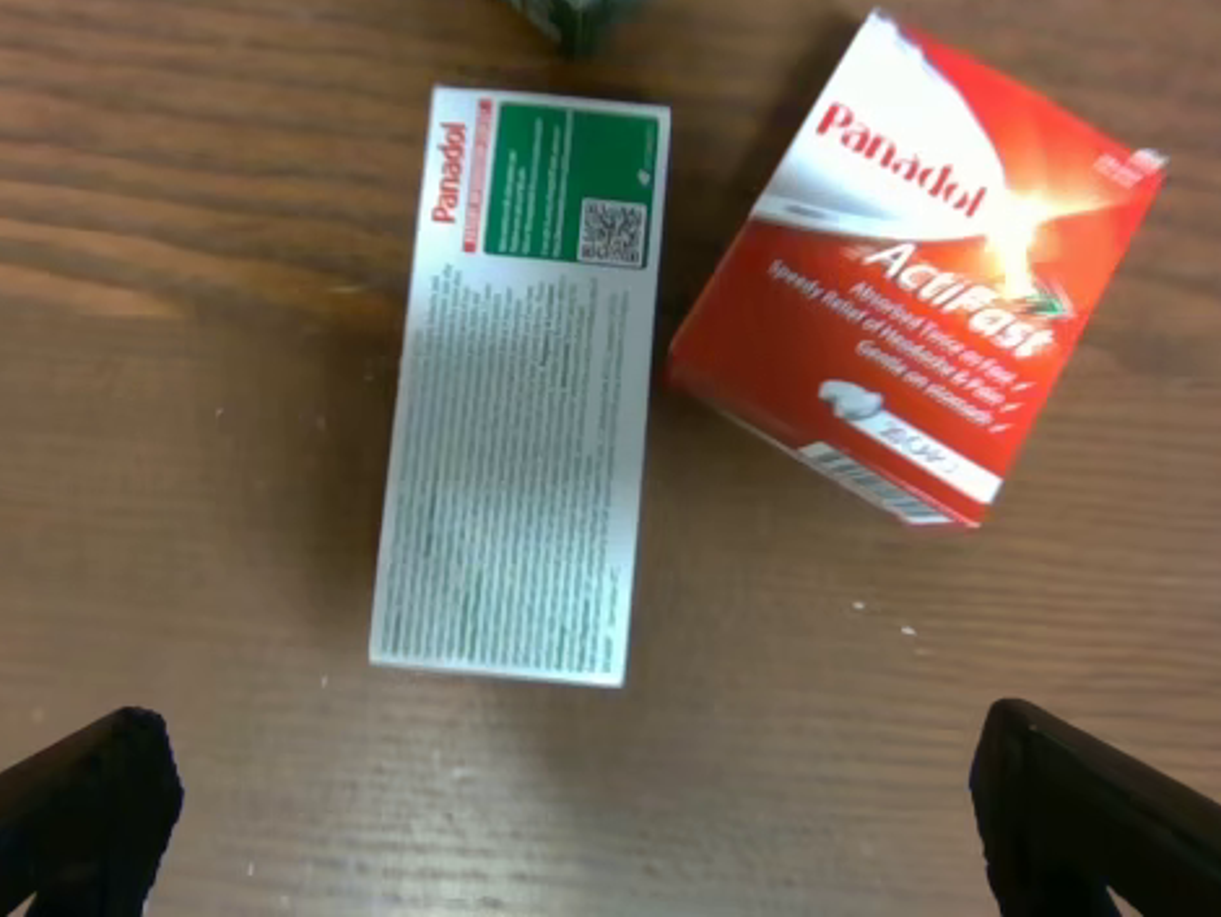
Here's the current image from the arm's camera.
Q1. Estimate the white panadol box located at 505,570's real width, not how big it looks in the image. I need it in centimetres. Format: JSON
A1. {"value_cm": 5.0}

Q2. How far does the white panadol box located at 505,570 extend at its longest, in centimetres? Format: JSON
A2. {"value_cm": 11.9}

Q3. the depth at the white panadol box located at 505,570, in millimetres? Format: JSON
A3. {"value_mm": 166}

